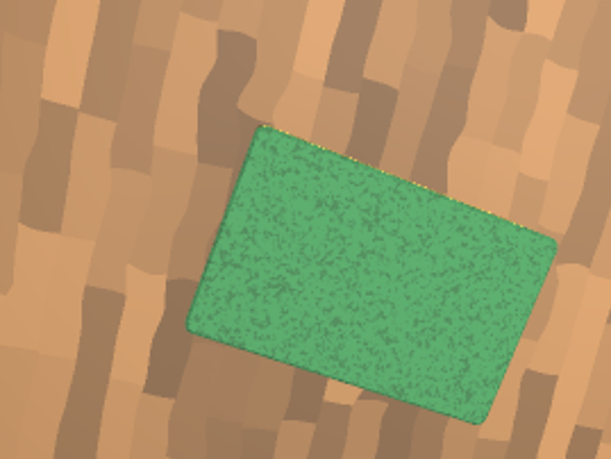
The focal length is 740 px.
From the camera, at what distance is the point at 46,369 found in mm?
250

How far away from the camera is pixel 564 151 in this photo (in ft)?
0.81

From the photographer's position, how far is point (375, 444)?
260 mm

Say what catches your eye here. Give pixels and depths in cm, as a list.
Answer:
- sponge [369, 278]: 21.0 cm

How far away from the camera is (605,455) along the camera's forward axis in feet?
0.87
